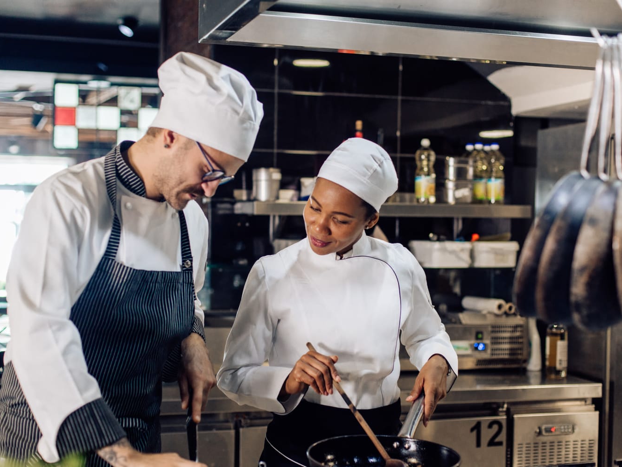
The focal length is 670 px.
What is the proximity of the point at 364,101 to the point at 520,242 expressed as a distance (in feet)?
4.30

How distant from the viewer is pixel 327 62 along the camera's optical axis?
3847 millimetres

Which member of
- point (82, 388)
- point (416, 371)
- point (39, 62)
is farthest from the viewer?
point (39, 62)

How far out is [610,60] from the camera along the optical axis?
0.86 metres

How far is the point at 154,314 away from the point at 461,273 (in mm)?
2809

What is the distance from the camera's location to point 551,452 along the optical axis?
316 cm

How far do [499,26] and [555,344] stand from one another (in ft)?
7.94

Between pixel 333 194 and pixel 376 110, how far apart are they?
92.7 inches

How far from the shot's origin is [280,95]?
3.77 metres

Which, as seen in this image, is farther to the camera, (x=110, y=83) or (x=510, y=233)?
(x=110, y=83)

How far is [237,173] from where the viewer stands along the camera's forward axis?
3.69 m

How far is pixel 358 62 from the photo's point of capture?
391 centimetres

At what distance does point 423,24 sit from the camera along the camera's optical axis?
4.37ft

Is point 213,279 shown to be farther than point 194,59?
Yes

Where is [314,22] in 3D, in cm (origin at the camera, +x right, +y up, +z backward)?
(1, 40, -128)

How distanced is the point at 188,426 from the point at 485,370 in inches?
92.9

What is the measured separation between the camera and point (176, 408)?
9.40ft

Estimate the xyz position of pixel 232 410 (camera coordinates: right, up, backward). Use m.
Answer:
(-0.34, -0.77, -2.93)

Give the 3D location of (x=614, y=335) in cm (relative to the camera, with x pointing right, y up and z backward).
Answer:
(144, -48, -315)

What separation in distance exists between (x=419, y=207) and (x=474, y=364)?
86 centimetres

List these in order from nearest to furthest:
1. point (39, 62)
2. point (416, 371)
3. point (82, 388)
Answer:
point (82, 388) → point (416, 371) → point (39, 62)

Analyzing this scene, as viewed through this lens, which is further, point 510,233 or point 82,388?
point 510,233

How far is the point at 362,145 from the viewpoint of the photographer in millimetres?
1759
